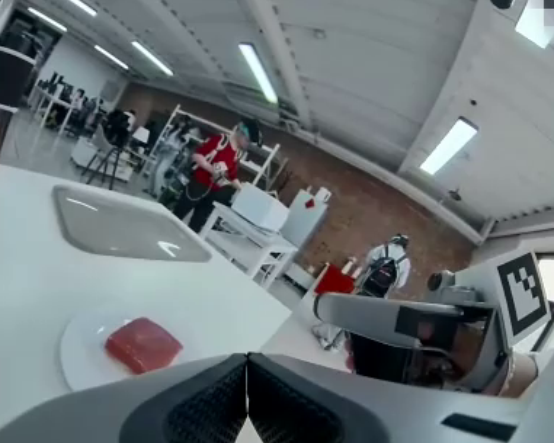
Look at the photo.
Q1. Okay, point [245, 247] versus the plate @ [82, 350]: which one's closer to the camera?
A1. the plate @ [82, 350]

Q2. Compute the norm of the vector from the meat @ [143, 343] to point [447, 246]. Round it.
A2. around 15 ft

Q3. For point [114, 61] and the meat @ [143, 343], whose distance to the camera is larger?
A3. point [114, 61]

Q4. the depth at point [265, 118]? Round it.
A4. around 14 ft

